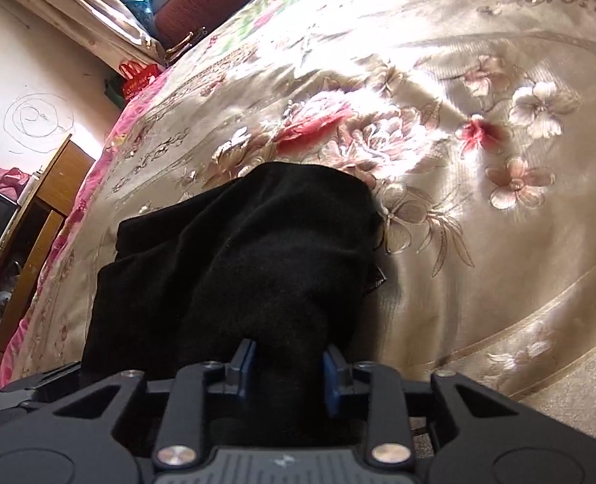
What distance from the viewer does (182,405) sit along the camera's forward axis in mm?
70

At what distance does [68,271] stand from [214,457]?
2.208ft

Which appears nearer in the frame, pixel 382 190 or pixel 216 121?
pixel 382 190

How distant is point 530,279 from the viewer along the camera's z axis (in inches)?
5.53

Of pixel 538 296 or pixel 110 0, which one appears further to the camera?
pixel 110 0

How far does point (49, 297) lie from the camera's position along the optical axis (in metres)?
0.661

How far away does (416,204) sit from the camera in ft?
0.678

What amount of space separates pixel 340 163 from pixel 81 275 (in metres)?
0.468

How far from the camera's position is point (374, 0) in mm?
427

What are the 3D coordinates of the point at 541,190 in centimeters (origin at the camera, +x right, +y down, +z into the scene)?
(12.5, -2.8, 15.6)

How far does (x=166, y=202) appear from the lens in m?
0.441

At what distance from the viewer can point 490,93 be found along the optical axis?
0.692 feet

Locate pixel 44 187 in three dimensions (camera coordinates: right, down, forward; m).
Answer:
(-1.073, -0.252, 1.276)

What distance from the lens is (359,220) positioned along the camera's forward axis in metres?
0.176

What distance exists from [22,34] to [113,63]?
2.500 ft

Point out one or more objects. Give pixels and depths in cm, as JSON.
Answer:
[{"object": "wooden bedside cabinet", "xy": [39, 223], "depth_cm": 128.0}]

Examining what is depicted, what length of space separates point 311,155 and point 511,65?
7.12 inches

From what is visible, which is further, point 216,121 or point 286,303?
point 216,121
